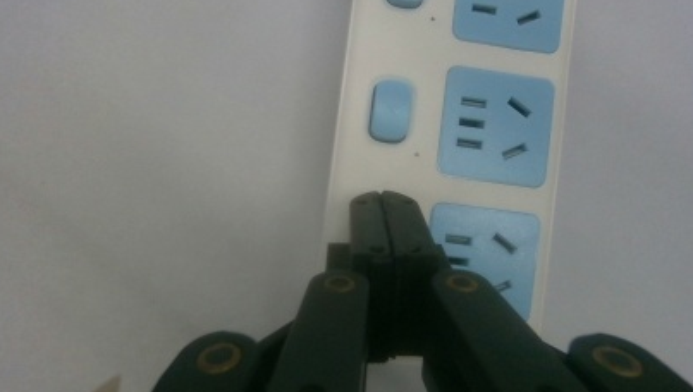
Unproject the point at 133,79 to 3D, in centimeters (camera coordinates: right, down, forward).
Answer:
(-7.9, -4.3, 13.7)

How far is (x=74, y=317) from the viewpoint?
0.134 meters

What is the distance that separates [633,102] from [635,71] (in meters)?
0.012

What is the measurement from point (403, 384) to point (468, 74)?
0.339ft

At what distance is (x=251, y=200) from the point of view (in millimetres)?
139

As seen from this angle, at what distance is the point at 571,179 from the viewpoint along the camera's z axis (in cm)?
14.6

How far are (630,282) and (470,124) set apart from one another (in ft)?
0.323

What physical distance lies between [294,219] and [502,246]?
7.2 cm

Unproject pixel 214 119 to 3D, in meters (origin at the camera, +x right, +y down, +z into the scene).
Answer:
(-0.049, -0.028, 0.139)

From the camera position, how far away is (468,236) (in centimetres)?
11.2

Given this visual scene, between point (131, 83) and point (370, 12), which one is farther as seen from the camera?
point (131, 83)

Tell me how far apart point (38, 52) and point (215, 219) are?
0.089 meters

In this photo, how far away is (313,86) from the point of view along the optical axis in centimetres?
14.1

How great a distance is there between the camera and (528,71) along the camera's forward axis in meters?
0.115

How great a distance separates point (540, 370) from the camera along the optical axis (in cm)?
5.1

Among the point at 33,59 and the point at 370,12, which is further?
the point at 33,59

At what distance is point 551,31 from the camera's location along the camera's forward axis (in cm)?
11.6

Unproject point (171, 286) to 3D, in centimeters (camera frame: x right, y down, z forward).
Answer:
(-6.4, 3.3, 13.6)

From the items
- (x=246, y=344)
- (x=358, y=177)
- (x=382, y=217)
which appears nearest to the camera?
(x=246, y=344)

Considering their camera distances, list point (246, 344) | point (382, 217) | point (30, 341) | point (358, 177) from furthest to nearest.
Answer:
point (30, 341), point (358, 177), point (382, 217), point (246, 344)

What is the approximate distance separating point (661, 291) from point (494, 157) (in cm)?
10.0

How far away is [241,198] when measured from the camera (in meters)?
0.139

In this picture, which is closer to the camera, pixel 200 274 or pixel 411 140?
pixel 411 140
